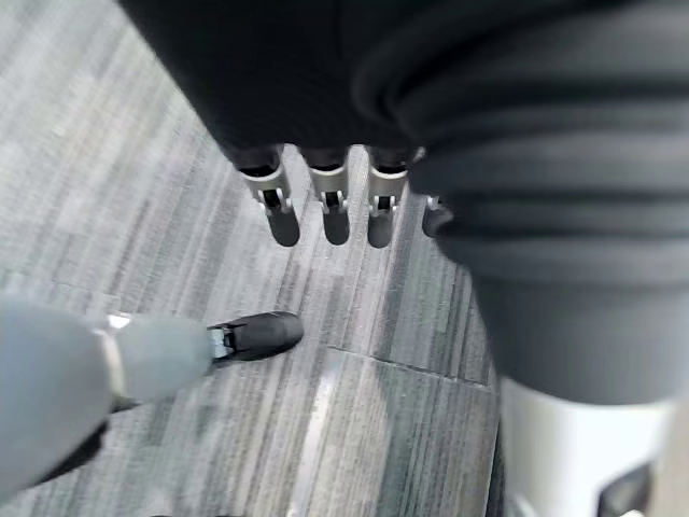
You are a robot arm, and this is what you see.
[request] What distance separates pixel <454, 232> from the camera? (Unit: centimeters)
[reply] ~6.6 cm
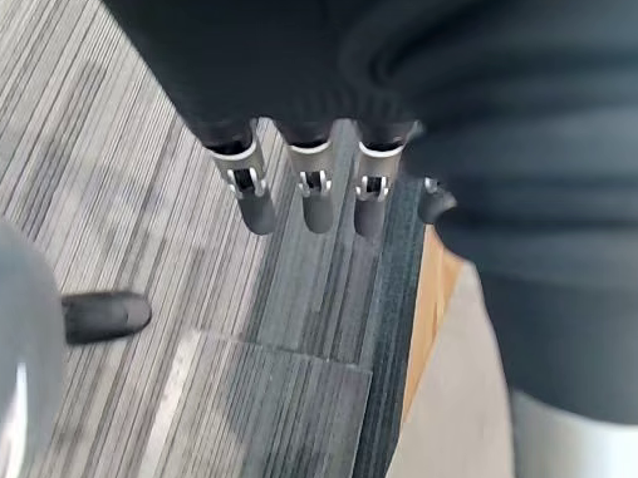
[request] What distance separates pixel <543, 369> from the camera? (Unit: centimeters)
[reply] ~6.0 cm
